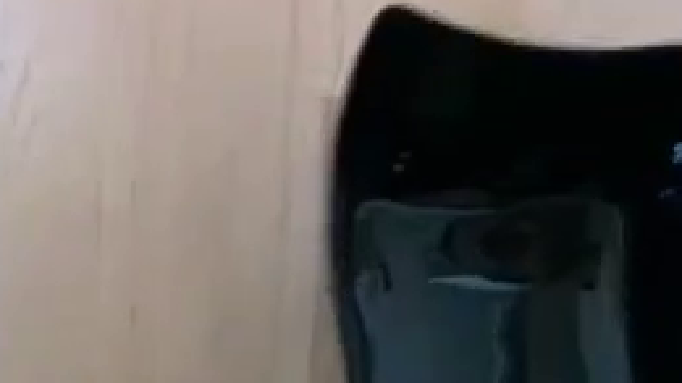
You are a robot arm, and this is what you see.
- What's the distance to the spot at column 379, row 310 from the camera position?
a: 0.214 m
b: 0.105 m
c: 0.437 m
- b
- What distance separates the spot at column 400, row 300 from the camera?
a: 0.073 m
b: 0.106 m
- b
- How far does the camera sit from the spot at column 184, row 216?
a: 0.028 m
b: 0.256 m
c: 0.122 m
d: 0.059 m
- c
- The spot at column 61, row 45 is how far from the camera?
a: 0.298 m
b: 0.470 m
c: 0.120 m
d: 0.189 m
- c
